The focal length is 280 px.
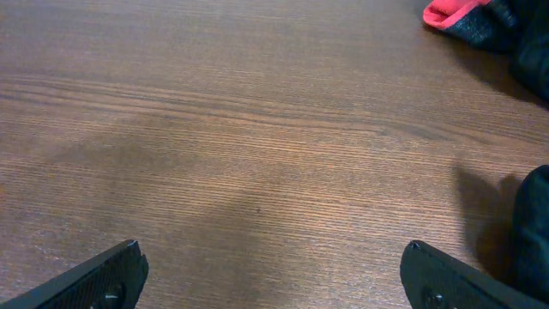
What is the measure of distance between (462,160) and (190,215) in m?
0.233

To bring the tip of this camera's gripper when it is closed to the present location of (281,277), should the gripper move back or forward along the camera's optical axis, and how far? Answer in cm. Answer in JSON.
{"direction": "forward", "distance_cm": 9.0}

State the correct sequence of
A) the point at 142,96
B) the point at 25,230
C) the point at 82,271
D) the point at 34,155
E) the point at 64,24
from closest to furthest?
the point at 82,271 < the point at 25,230 < the point at 34,155 < the point at 142,96 < the point at 64,24

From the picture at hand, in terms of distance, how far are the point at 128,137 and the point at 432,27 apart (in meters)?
0.386

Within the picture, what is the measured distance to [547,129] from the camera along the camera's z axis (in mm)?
264

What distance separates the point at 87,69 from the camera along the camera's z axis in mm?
295

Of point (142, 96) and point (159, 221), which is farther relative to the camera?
point (142, 96)

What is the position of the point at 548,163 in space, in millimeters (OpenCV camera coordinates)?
(243, 9, 242)

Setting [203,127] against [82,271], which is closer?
[82,271]

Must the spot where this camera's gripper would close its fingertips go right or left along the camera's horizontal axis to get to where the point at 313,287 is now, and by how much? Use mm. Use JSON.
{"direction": "right", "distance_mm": 27}

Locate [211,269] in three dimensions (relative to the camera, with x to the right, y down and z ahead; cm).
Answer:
(-4.1, 7.8, 18.6)

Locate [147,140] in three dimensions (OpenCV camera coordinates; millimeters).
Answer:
(-110, -12, 244)

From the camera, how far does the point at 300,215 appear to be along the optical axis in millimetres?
209

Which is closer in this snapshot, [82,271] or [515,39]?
[82,271]

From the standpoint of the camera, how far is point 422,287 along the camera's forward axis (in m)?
0.083

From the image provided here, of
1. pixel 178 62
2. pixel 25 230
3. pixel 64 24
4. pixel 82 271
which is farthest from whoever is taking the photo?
pixel 64 24

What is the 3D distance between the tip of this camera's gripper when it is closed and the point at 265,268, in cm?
10.2

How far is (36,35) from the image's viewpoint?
32.6cm

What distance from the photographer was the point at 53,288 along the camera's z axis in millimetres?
61

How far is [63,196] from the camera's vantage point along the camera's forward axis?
21.2 centimetres

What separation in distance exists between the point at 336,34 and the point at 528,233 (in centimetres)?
27.2

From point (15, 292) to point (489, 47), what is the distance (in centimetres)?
49.2

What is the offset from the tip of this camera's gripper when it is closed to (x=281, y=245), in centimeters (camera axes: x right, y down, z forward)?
(0.7, 3.0, 10.1)

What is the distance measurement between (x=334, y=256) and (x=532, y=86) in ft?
0.878

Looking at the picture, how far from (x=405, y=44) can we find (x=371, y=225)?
0.242 meters

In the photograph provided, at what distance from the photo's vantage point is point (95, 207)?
0.208m

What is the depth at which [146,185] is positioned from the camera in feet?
0.720
